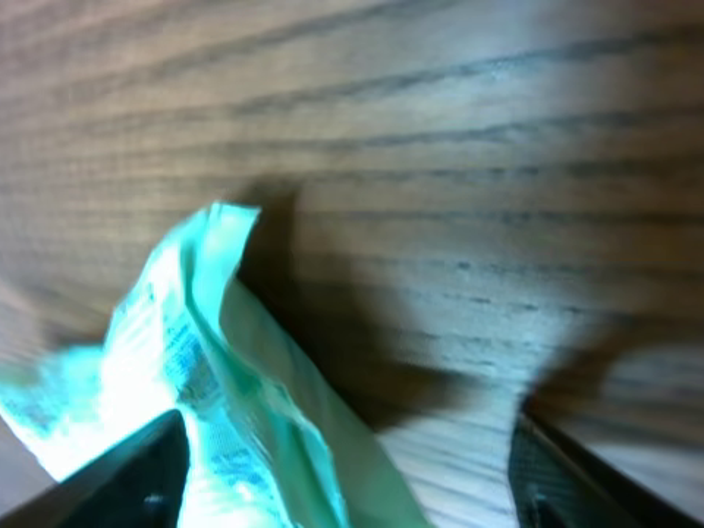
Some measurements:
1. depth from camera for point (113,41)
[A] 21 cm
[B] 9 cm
B
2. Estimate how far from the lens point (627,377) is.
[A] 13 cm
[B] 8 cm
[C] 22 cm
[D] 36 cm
B
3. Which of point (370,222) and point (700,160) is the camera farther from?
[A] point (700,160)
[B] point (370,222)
B
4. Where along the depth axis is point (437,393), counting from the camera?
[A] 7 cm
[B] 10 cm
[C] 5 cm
B
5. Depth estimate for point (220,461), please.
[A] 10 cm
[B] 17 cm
A
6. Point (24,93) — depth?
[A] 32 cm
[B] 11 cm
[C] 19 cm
B
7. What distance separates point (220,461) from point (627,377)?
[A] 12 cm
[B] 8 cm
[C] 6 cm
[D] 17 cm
B
